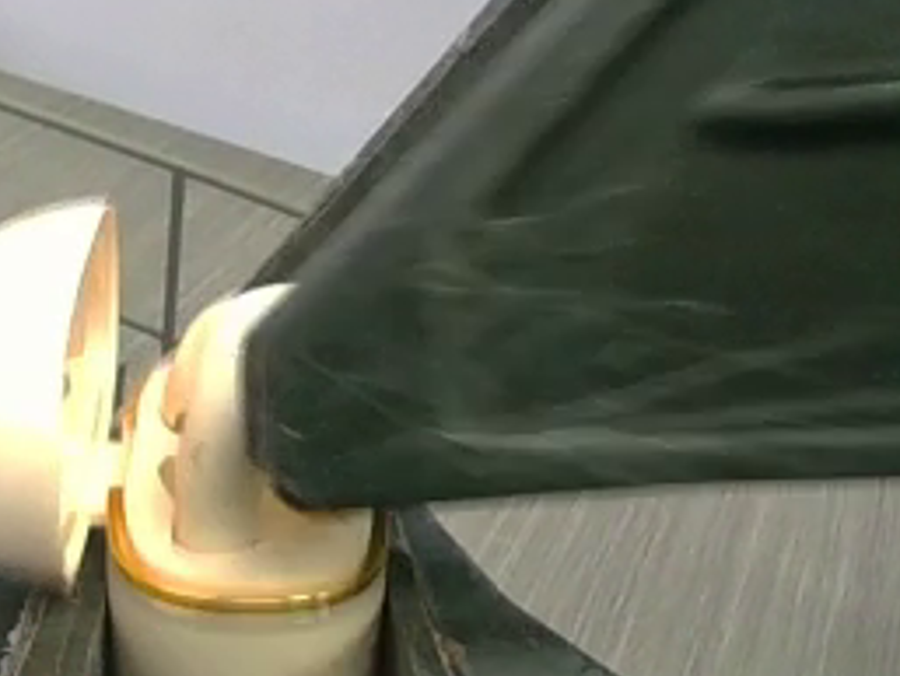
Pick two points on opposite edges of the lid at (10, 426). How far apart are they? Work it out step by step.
True size ≈ 2.7 cm
Edges: (10, 222), (10, 569)
Size in the image = 569 − 222 = 347 px
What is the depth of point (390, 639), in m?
0.105
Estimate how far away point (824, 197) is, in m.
0.083
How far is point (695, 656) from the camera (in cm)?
51.7
